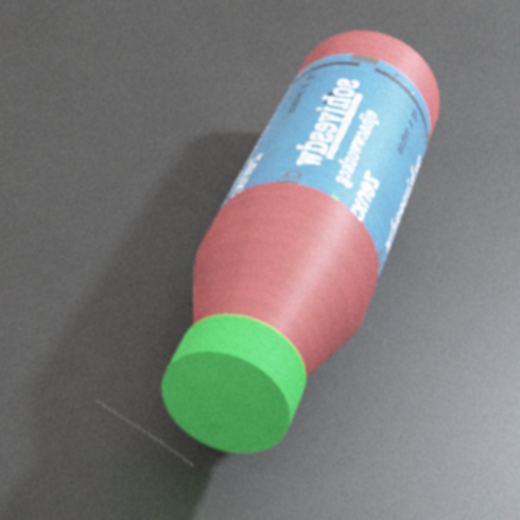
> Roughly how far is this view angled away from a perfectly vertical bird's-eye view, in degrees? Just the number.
50
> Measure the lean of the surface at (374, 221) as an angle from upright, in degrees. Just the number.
46
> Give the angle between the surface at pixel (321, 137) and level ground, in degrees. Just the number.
16
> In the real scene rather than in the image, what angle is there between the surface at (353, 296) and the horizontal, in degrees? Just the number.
60
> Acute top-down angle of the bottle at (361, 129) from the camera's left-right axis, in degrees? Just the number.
73
